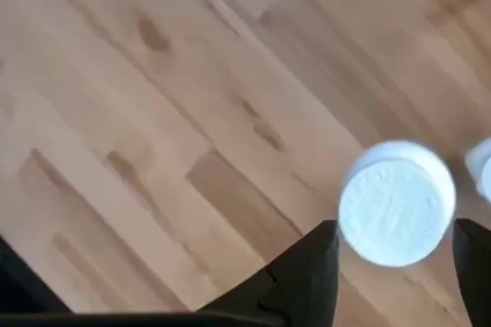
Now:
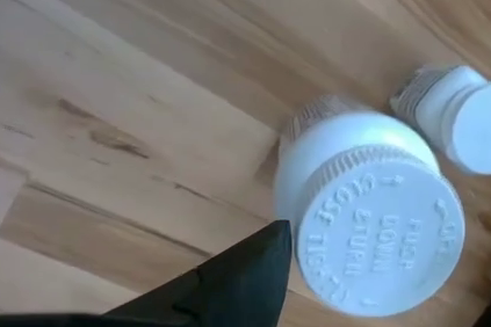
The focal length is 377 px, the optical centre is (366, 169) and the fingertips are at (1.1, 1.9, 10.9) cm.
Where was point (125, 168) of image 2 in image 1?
[266, 154]
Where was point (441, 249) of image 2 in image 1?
[427, 231]
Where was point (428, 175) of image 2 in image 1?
[428, 181]
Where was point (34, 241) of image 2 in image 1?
[202, 188]
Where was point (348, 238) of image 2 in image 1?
[370, 204]
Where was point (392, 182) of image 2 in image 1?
[403, 177]
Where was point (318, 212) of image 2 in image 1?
[356, 183]
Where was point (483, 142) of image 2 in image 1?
out of view
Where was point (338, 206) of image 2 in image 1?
[368, 183]
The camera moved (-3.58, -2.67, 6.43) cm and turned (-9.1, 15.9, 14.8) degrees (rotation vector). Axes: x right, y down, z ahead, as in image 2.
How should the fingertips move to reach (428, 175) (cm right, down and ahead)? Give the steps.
Same point in image 1: (428, 181)
Lens distortion: small
Corrected for the turn = (428, 181) rotated by (9.1, -15.9, -14.8) degrees = (317, 118)
Shift in x = 317 - 428 = -111 px
Pixels from centre = 317 - 366 = -49 px
Depth = (focal length * move right - pixels from centre * move ahead) / shift = (377 * (-3.58) - (-49) * 6.43) / (-111) = (-1349.66 - (-315.07)) / (-111) = -1034.59 / (-111) = 9.3 cm
Right of the camera = (x - centre x) * depth / focal length = (428 - 366) * 9.3 / 377 = 1.5 cm
Down from the camera = (y - centre y) * depth / focal length = (175 - 169) * 9.3 / 377 = 0.1 cm
From the fingertips = (right, down, depth) - fingertips = (1.5, 0.1, 9.3) - (1.1, 1.9, 10.9) = (0.4, -1.8, -1.6) cm
Is that point where the fingertips would close? no
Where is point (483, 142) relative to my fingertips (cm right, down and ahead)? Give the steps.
Same point in image 1: out of view, so can't triangulate
Estimated depth: about 16.1 cm
Right of the camera = (x - centre x) * depth / focal length = (483 - 366) * 16.1 / 377 = 5.0 cm
Down from the camera = (y - centre y) * depth / focal length = (142 - 169) * 16.1 / 377 = -1.2 cm
From the fingertips = (right, down, depth) - fingertips = (5.0, -1.2, 16.1) - (1.1, 1.9, 10.9) = (3.9, -3.1, 5.2) cm
Is that point where the fingertips would close? no
